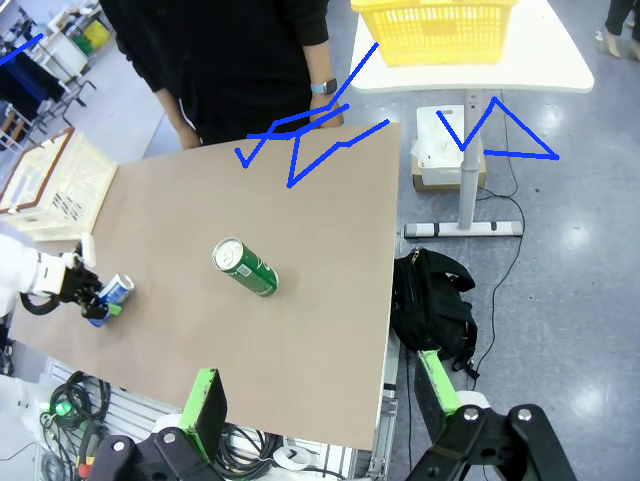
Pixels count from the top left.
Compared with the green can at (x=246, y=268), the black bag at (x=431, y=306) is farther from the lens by 52 centimeters.
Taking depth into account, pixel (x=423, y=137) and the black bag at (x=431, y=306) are 86 centimeters apart.
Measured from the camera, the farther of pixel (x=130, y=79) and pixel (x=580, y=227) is pixel (x=130, y=79).
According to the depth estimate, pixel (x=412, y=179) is 168 centimeters from the camera.
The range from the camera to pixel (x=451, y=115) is 156 centimeters.
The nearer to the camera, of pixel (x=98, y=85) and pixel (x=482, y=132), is pixel (x=482, y=132).
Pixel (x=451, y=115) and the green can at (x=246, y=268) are 142 centimeters apart.
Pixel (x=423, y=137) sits 155 centimeters from the camera.
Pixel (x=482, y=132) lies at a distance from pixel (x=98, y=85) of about 464 centimeters.
